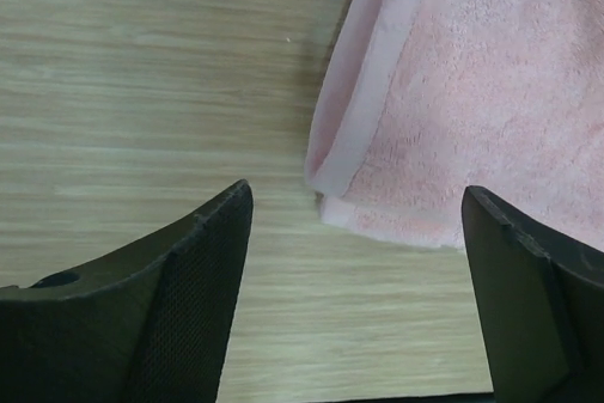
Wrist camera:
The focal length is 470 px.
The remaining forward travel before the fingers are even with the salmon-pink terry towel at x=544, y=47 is 8.3 cm.
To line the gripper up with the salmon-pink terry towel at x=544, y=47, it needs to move 8.1 cm to the right.
